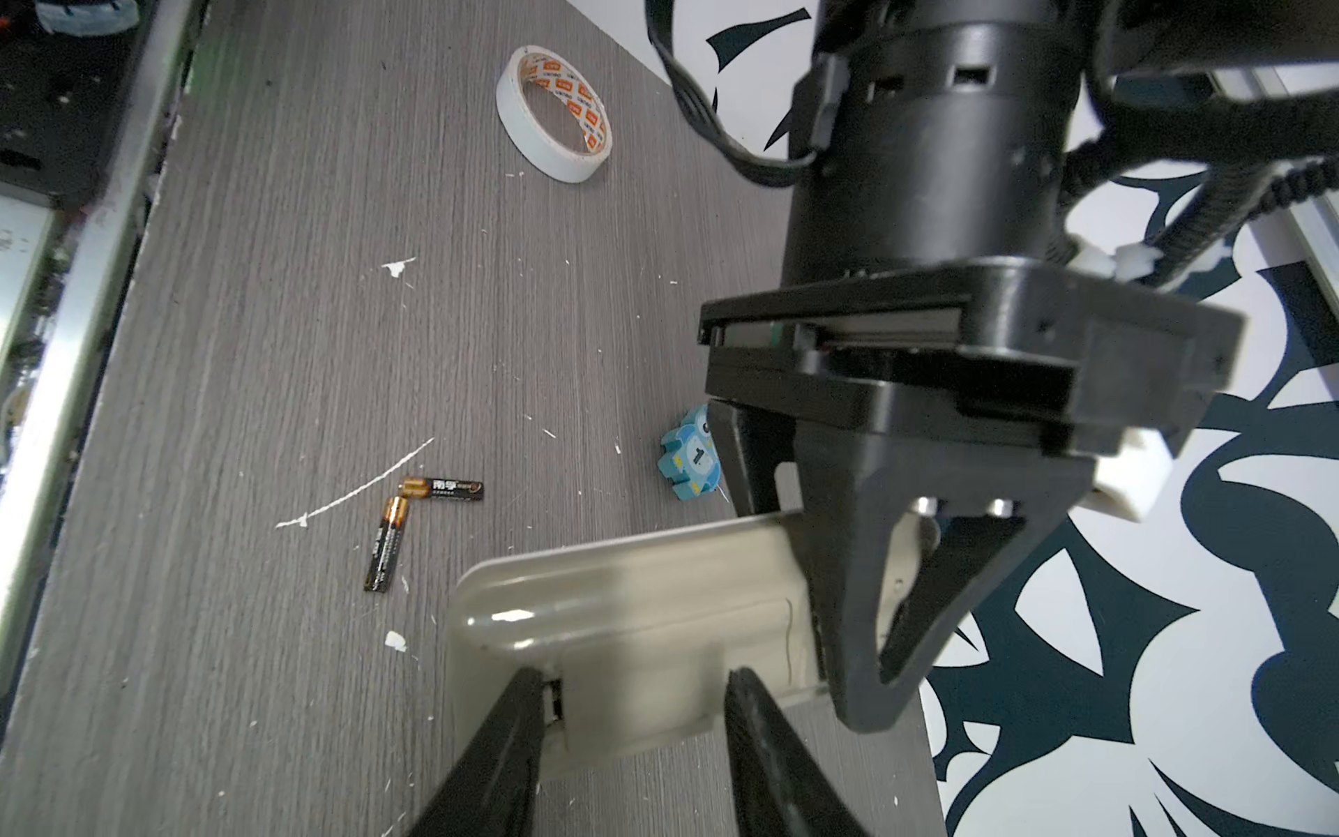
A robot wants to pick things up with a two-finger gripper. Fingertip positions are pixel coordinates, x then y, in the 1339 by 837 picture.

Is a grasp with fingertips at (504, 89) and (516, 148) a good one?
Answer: No

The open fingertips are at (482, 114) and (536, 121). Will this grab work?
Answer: Yes

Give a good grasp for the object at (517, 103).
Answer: [[492, 59], [530, 99]]

